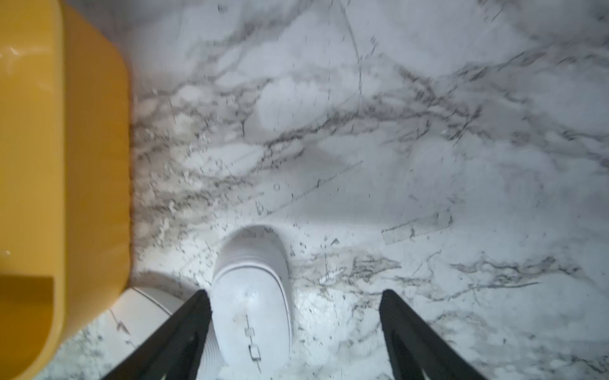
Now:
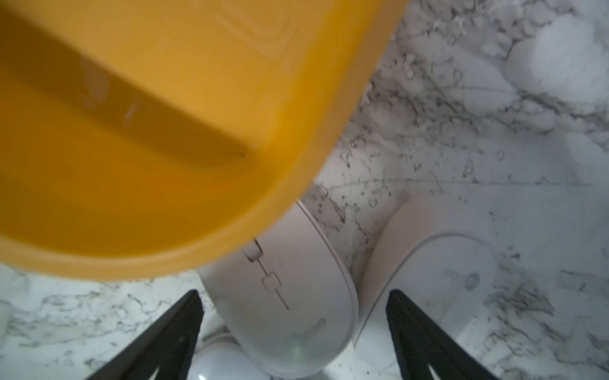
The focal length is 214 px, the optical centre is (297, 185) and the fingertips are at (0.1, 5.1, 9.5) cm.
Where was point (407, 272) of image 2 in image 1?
[215, 308]
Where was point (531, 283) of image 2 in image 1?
[362, 253]
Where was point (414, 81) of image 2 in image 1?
[195, 183]
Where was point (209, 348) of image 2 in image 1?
out of view
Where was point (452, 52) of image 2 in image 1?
[208, 154]
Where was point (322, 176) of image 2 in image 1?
[170, 266]
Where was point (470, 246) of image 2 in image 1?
[240, 274]
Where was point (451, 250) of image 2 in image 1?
[231, 282]
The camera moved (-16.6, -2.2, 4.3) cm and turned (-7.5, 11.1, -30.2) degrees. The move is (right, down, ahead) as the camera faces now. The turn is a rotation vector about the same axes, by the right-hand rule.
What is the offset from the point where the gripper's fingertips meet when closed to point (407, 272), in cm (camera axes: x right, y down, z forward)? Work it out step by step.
Same point in image 1: (215, 308)
Lens distortion: small
Without the rotation = (215, 308) rotated by (7.5, -11.1, 30.2) degrees = (121, 215)
Parallax in x = 121 - 407 = -286 px
Pixels from centre = 121 - 297 = -176 px
Depth = (focal length · move right - pixels from centre · move ahead) / parallax = (214 · (-16.6) - (-176) · 4.3) / (-286) = (-3552.4 - (-756.8)) / (-286) = -2795.6 / (-286) = 9.8 cm
Right of the camera ≈ 5.0 cm
Down from the camera ≈ 3.7 cm
Offset = (right, down, depth) - fingertips = (5.0, 3.7, 9.8) - (0.1, 5.1, 9.5) = (4.9, -1.4, 0.3) cm
Between the fingers? maybe
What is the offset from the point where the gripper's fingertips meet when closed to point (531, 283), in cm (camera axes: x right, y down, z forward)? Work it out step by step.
Same point in image 1: (362, 253)
Lens distortion: small
Without the rotation = (362, 253) rotated by (7.5, -11.1, 30.2) degrees = (286, 235)
Parallax in x = 286 - 531 = -245 px
Pixels from centre = 286 - 297 = -11 px
Depth = (focal length · move right - pixels from centre · move ahead) / parallax = (214 · (-16.6) - (-11) · 4.3) / (-245) = (-3552.4 - (-47.3)) / (-245) = -3505.1 / (-245) = 14.3 cm
Right of the camera ≈ 15.7 cm
Down from the camera ≈ 6.2 cm
Offset = (right, down, depth) - fingertips = (15.7, 6.2, 14.3) - (0.1, 5.1, 9.5) = (15.6, 1.1, 4.8) cm
Between the fingers? no
